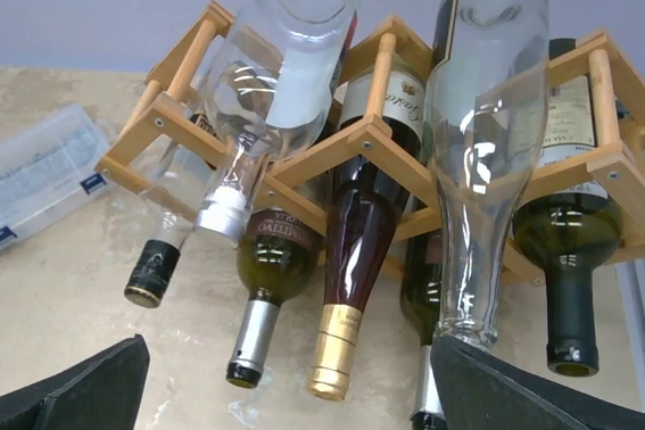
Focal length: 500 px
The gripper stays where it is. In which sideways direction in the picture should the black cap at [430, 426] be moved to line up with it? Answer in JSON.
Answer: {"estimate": "left"}
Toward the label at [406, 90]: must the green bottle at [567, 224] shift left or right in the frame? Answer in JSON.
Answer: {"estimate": "left"}
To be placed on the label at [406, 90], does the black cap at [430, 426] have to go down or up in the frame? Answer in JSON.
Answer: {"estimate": "up"}
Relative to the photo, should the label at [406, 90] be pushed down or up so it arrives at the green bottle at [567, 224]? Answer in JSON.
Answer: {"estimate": "down"}
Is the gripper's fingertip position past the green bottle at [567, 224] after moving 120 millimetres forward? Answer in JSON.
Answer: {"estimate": false}
